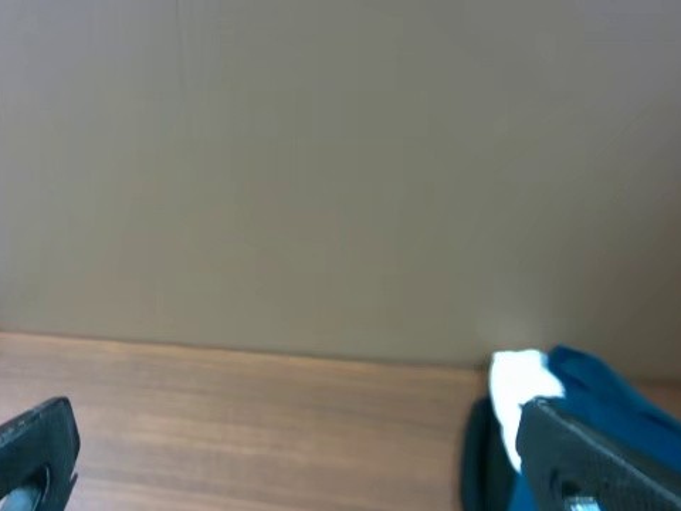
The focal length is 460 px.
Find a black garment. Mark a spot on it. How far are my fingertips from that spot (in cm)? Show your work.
Where the fingertips would meet: at (306, 423), depth ≈ 9.5 cm
Black garment: at (487, 470), depth ≈ 45.1 cm
Forward = object depth - fingertip depth = 45.1 - 9.5 = 35.6 cm
Right of the fingertips ≈ 17.8 cm
Down from the fingertips ≈ 17.9 cm
Total distance = √(forward² + right² + down²) = √(35.6² + 17.8² + 17.9²) = 43.6 cm
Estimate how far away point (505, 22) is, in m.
0.421
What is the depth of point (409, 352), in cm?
62.0
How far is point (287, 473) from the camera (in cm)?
47.2
